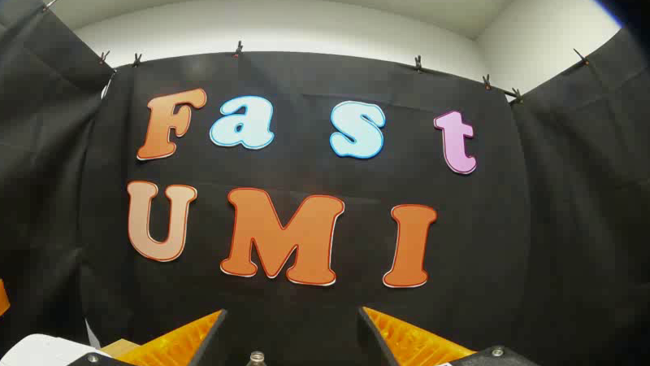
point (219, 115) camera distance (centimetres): 84.1
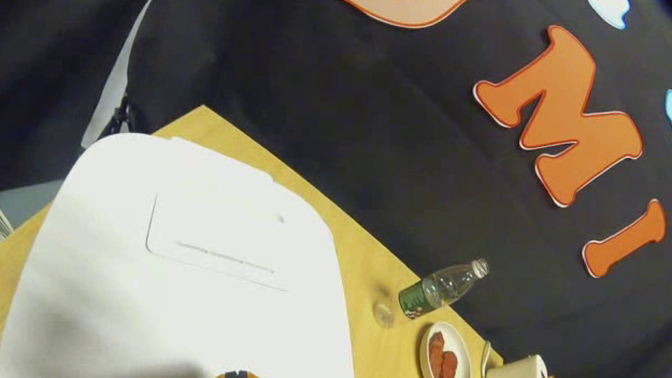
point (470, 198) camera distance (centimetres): 73.3
